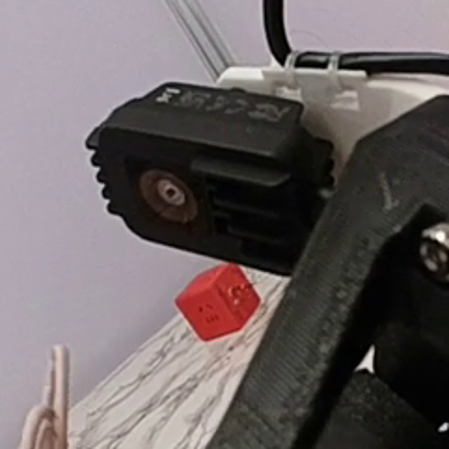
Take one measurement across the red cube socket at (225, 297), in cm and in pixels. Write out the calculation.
Physical span ~ 8.0 cm
Endpoints: (189, 324), (248, 281)
Span in pixels = sqrt((248 - 189)**2 + (324 - 281)**2) = 73 px
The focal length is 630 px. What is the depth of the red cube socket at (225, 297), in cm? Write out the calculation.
Depth = focal length * physical span / span in pixels = 630 * 8.0 / 73 = 69.0 cm
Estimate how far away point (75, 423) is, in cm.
69.2
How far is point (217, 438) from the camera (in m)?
0.067
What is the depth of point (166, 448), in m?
0.514
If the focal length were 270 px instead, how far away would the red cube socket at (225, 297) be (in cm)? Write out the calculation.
Depth = focal length * physical span / span in pixels = 270 * 8.0 / 73 = 29.6 cm
